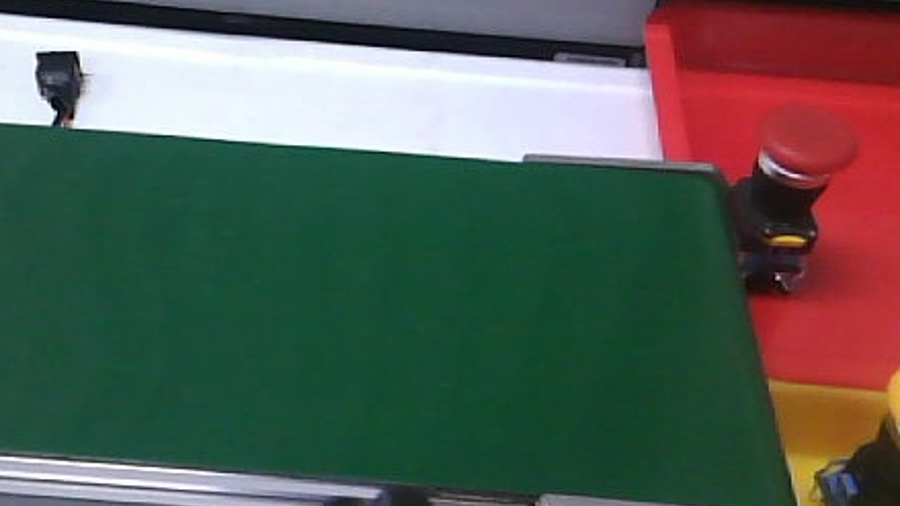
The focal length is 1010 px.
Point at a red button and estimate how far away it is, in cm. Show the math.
Pixel: (810, 142)
Edges: (761, 140), (855, 140)
Size in the image = 855 − 761 = 94 px
True size ≈ 3.5 cm
Depth = focal length × true size ÷ size in the image = 1010 × 3.5 ÷ 94 = 37.6 cm
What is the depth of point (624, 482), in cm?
29.7
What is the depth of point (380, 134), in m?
0.511
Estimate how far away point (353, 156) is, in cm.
38.9
